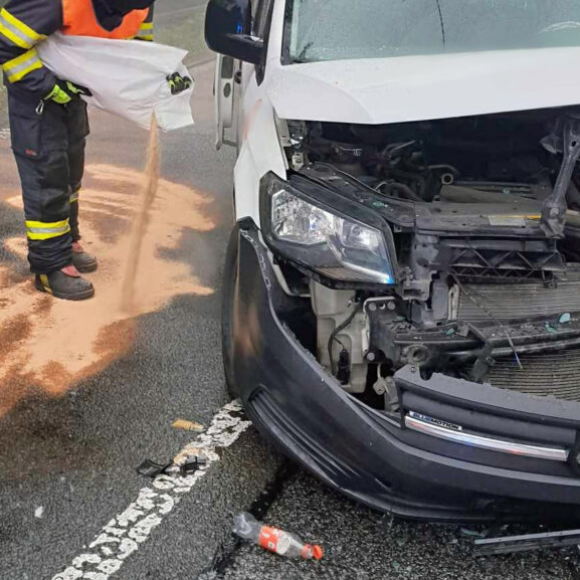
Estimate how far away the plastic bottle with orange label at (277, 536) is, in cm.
297.1
